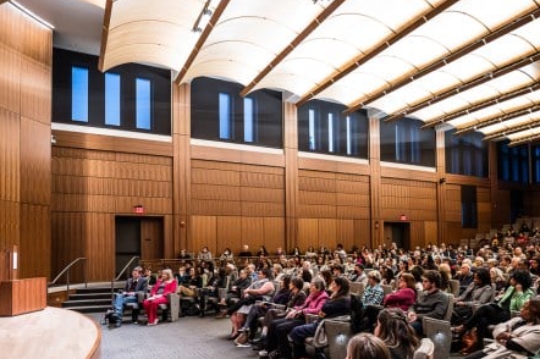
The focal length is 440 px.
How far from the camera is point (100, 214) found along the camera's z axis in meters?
13.0

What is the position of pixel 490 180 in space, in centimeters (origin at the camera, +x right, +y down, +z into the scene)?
(1057, -2, 1968)

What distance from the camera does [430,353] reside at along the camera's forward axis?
2130 millimetres

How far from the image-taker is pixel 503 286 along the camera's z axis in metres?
6.04

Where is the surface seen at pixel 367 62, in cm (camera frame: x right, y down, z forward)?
(261, -304, 1164)

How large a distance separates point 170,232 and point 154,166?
1.98 metres

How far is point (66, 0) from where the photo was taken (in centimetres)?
1093

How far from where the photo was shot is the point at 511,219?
20111 millimetres

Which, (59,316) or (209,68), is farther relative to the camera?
(209,68)

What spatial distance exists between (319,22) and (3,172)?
7.08m

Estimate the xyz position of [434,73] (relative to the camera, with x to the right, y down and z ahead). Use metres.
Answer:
(4.68, -2.98, 12.19)

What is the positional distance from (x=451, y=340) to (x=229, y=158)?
35.2 feet

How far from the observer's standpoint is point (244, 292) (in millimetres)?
6798

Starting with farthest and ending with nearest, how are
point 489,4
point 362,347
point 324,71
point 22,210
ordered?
1. point 324,71
2. point 22,210
3. point 489,4
4. point 362,347

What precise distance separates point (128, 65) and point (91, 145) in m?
2.62

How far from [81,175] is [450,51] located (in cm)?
1022

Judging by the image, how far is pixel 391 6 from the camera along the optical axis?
367 inches

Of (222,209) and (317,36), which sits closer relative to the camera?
(317,36)

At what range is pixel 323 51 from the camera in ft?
38.2

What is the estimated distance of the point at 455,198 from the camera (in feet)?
61.2

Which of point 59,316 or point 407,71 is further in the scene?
point 407,71

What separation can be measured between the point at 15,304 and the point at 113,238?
6.59 m

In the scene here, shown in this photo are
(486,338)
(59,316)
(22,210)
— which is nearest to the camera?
(486,338)
